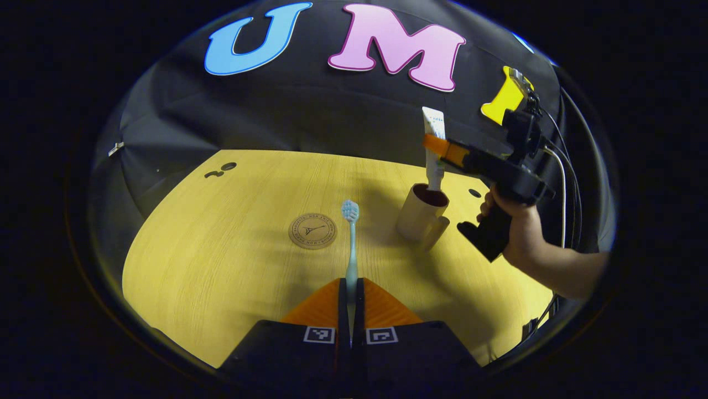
### Measure the point at column 392, row 99 to the point at column 423, row 255, straight line. In millimeters, please.
460 millimetres

### If I'm looking through this camera, how far away is the point at column 392, row 99 (millimeters)?
413 millimetres

### What distance is there between the point at column 259, row 93 and the point at column 313, row 120 (millimeters)?
200 millimetres

### Checking: how far is the point at column 264, row 310 from my camera right now (millimeters)?
180 millimetres

### Order the point at column 286, row 295 and the point at column 313, row 120 by distance to the camera: which is closest?
the point at column 286, row 295

### Where along the depth axis is the point at column 423, row 255, counting from the camera (millimeters)?
300 millimetres

### I wonder if the point at column 328, row 253 is further away from the camera than the point at column 259, row 93. Answer yes or no.
no

